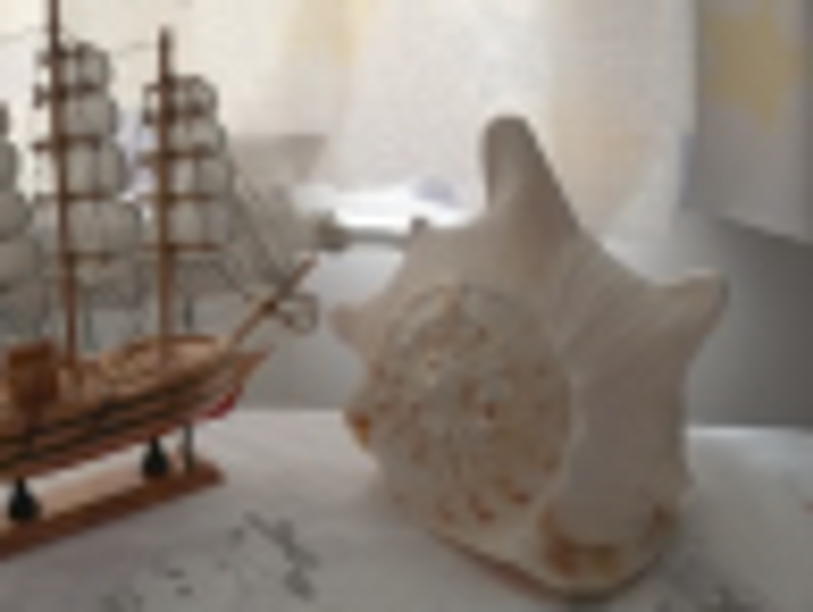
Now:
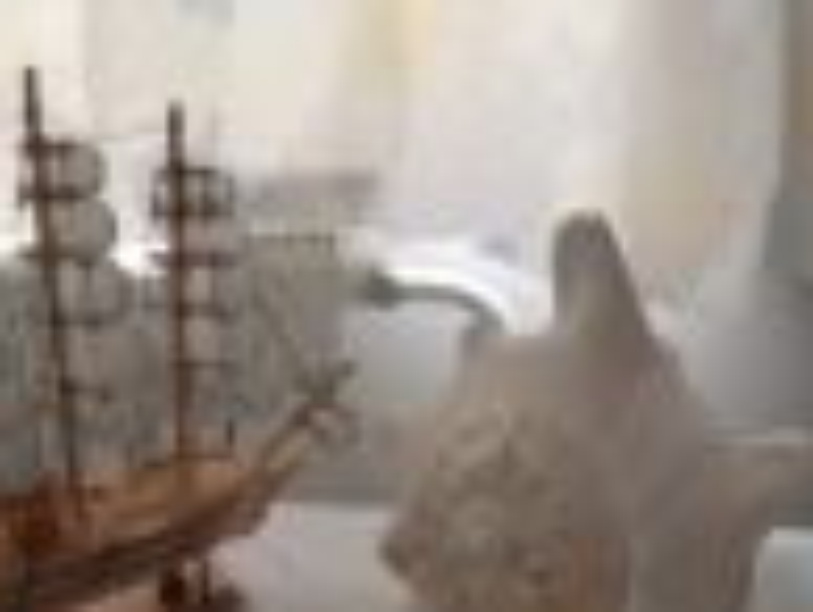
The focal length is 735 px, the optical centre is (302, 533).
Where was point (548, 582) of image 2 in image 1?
[499, 414]
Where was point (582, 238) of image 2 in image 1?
[505, 135]
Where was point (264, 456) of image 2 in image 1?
[237, 338]
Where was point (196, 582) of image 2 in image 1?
[179, 455]
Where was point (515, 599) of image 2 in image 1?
[470, 435]
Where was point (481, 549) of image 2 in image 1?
[437, 390]
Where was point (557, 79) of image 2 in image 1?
[485, 38]
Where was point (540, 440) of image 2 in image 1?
[481, 296]
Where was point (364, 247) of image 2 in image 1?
[314, 199]
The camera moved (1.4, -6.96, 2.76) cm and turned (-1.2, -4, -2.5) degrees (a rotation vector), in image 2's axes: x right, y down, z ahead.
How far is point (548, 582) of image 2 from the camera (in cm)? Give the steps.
Match in image 1: (499, 414)
Lens distortion: too large to triangulate
Depth ≈ 26.2 cm
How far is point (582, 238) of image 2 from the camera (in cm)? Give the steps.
Match in image 1: (505, 135)
Lens distortion: too large to triangulate
Depth ≈ 24.2 cm
